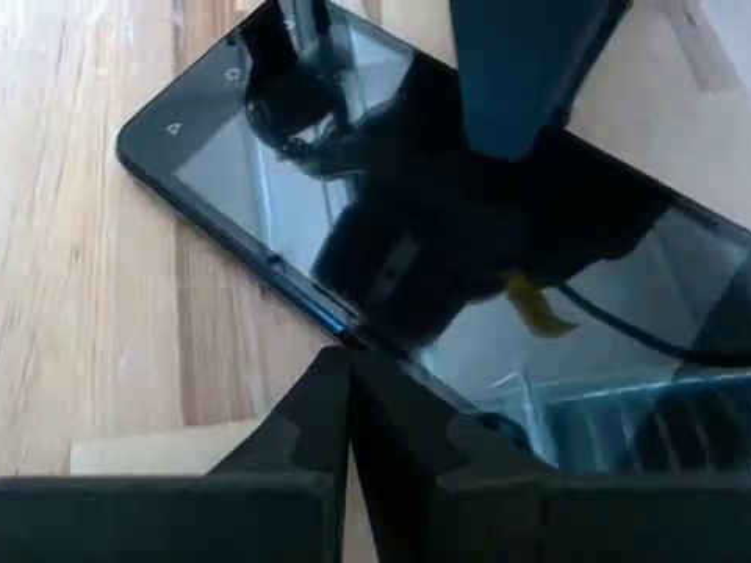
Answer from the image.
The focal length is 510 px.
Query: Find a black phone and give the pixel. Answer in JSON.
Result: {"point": [279, 143]}
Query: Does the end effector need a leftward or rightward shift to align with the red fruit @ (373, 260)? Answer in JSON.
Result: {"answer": null}
